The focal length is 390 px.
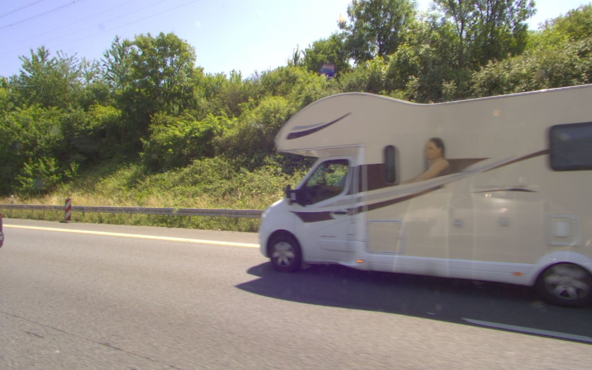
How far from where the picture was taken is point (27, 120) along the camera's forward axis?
102 ft

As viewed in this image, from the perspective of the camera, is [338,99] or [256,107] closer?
[338,99]

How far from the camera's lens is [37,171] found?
29898mm

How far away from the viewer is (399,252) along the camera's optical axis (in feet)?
19.5

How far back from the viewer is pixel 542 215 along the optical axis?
505 centimetres

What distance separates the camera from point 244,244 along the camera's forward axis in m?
10.9

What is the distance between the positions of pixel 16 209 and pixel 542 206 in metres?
28.2

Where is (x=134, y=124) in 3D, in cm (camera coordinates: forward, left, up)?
(2939, 1224, 440)

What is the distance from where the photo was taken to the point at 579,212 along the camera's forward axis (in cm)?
486

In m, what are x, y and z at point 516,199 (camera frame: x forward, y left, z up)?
(5.21, -2.96, -0.19)

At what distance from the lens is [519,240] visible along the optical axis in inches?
204

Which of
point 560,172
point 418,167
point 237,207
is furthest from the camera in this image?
point 237,207

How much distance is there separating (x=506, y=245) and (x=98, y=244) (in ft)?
33.6

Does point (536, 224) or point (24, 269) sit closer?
point (536, 224)

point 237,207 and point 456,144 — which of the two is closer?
point 456,144

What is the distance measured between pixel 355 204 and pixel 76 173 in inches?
1164

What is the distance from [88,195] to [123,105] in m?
7.75

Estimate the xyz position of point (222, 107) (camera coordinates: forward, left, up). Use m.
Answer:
(29.45, 5.57, 5.68)

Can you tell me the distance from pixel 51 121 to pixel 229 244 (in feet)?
92.2

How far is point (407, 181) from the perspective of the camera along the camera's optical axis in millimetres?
5897

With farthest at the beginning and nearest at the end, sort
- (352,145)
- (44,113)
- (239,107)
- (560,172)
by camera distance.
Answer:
(44,113) → (239,107) → (352,145) → (560,172)

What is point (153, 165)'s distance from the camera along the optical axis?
25742 mm

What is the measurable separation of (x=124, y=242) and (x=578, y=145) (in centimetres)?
1102
